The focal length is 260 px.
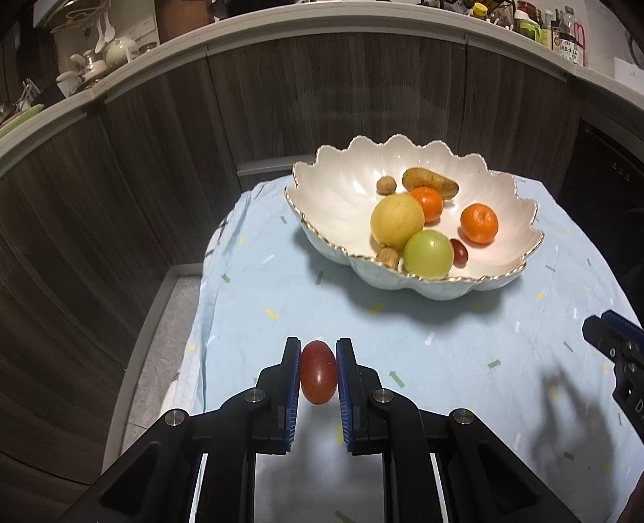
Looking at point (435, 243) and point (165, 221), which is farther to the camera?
point (165, 221)

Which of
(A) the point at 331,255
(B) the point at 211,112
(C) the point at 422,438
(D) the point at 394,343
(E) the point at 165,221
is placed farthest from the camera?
(E) the point at 165,221

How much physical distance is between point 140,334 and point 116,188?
0.472 metres

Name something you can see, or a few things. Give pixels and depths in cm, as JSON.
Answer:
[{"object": "cloth", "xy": [407, 331], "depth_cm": 21.0}, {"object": "yellow fruit", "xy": [397, 221], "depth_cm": 23.9}, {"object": "red tomato", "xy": [318, 379], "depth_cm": 10.6}, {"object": "green fruit", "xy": [429, 253], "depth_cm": 21.5}, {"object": "bowl", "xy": [321, 240], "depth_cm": 20.8}]

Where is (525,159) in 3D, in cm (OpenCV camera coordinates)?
(59.4, -31.1, 56.2)

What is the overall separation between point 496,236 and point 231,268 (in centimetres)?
30.5

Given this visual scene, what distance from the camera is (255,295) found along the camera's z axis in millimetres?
245

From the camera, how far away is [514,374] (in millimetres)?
164

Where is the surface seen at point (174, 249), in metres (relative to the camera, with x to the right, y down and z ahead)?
(-0.533, -0.052, 0.849)

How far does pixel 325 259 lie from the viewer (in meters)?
0.275

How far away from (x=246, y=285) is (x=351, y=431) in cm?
21.0

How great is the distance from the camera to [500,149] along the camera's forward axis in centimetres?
56.0

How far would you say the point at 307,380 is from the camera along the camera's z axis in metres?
0.106

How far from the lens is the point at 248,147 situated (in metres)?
0.607

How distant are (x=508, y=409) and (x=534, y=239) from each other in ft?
0.513

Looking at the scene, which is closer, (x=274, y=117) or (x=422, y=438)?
(x=422, y=438)

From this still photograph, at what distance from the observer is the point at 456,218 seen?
307mm

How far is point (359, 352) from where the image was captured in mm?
200
